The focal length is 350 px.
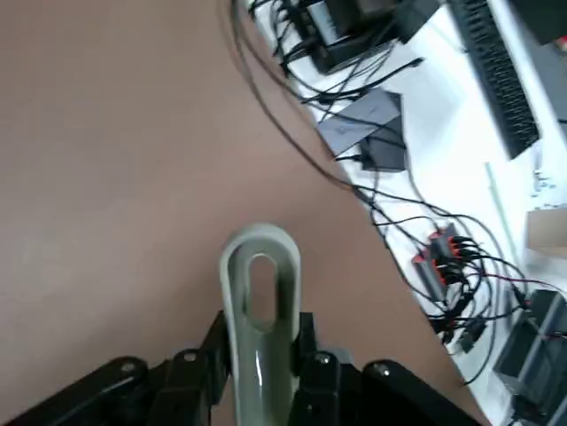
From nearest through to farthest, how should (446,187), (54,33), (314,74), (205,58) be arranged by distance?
1. (54,33)
2. (205,58)
3. (314,74)
4. (446,187)

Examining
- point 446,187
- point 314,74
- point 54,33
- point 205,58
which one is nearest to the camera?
point 54,33

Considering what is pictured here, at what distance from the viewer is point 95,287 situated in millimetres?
436

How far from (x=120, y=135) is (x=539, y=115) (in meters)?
1.012

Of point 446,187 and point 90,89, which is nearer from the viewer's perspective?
point 90,89

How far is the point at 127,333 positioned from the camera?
446 millimetres

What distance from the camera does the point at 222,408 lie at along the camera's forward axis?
0.490 metres

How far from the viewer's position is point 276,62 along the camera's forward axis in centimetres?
58.1

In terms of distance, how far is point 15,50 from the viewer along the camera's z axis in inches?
16.70

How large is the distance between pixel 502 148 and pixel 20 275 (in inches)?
38.25

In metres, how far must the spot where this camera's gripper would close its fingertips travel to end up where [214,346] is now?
0.040

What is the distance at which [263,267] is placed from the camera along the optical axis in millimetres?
535

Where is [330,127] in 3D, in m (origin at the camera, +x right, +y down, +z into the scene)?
(0.080, -0.158, 0.599)

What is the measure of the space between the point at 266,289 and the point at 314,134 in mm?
277

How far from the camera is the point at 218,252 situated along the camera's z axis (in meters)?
0.508

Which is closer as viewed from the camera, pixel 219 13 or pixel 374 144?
pixel 219 13

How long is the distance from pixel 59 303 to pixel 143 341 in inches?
4.38

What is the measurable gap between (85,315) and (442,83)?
80.1 cm

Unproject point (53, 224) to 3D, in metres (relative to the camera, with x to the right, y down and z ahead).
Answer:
(-0.287, 0.008, 0.423)

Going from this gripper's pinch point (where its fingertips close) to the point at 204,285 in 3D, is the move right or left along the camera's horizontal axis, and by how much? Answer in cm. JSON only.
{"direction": "left", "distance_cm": 10.8}

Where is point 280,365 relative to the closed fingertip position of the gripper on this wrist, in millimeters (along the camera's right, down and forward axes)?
(6, 9, -17)

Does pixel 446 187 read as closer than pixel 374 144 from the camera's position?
No

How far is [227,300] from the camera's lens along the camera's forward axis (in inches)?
5.06

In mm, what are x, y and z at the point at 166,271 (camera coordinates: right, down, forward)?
(-164, 73, 474)

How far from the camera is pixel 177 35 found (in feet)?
1.685

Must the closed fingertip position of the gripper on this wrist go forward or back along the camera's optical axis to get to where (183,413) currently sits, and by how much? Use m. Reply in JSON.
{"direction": "back", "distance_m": 0.078}

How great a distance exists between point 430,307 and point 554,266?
0.452 metres
